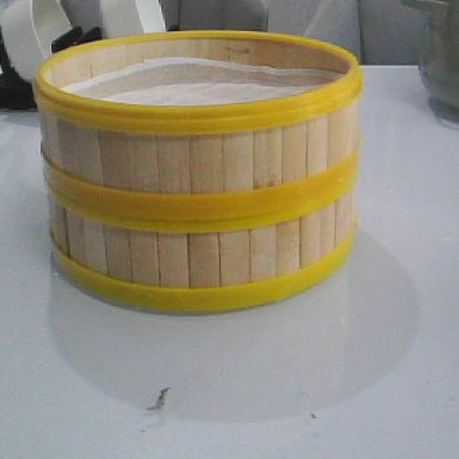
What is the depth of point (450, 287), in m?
0.43
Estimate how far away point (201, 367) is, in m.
0.36
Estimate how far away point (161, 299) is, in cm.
39.8
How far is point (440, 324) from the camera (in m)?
0.40
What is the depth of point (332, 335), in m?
0.39
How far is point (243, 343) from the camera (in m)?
0.38
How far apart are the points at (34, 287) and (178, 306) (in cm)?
10.4
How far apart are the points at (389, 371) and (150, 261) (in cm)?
14.8
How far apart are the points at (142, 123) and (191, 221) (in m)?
0.06
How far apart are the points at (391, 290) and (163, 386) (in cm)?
16.4
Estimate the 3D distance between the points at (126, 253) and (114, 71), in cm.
19.3
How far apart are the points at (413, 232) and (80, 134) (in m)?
0.26
